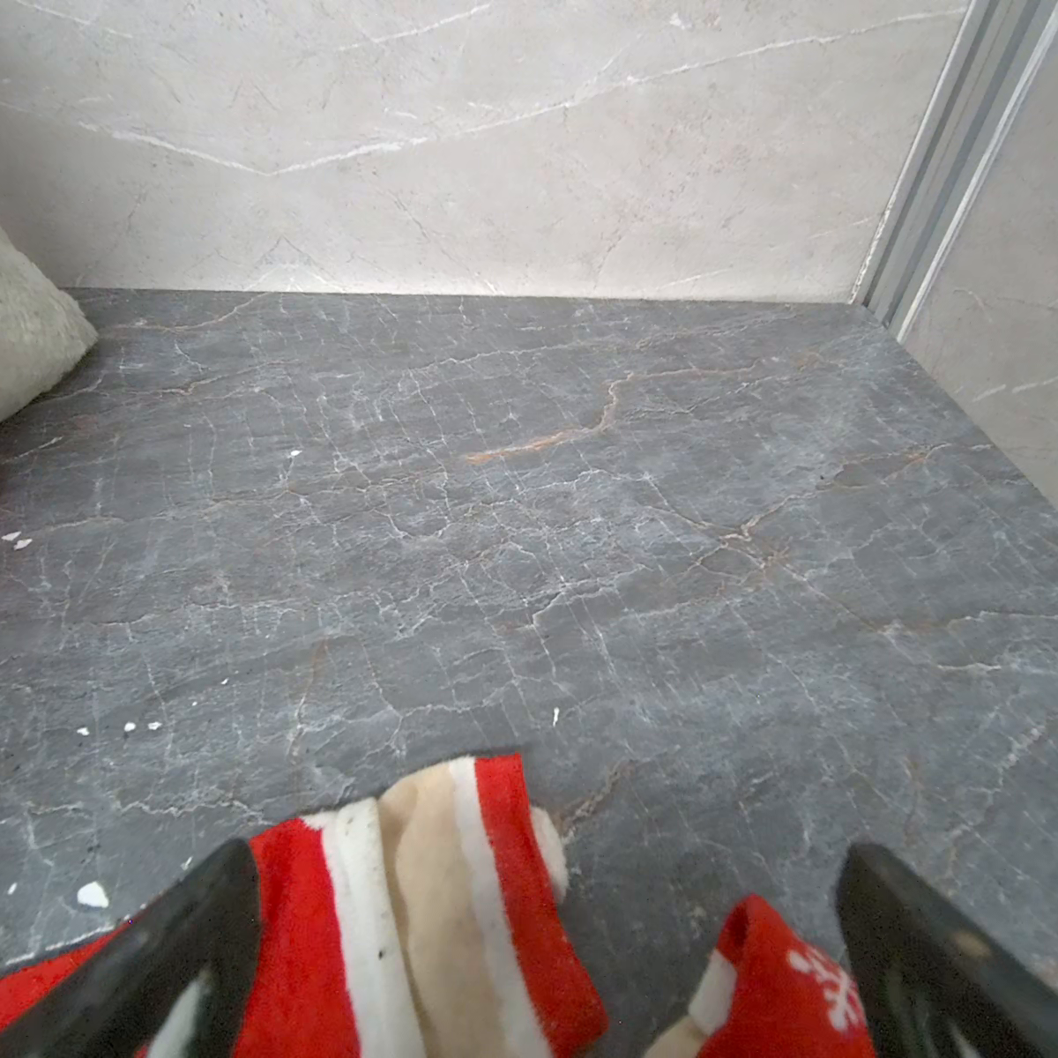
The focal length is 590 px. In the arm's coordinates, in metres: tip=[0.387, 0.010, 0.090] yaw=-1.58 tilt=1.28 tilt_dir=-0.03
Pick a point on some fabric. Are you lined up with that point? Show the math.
Fabric: pixel (419, 957)
Going straight down, the gripper lands at: (543, 981)
Error right in the image ≈ -0.030 m
Error up in the image ≈ 0.004 m
Image right, in the arm's axes = (cos(yaw), sin(yaw)) = (cos(-1.58), sin(-1.58)) = (-0.009, -1.000)
Image up, in the arm's axes = (-sin(yaw), cos(yaw)) = (1.000, -0.009)
Move = error right * image right + error up * image up = -0.030 * (-0.009, -1.000) + 0.004 * (1.000, -0.009) = (0.004, 0.030) m
Goal = tip + move = (0.387, 0.010) + (0.004, 0.030) = (0.391, 0.040) m
Distance to move = sqrt(0.004^2 + 0.030^2) = 0.030 m
Lined up (within 0.02 m)? 0.030 >= 0.02, so no
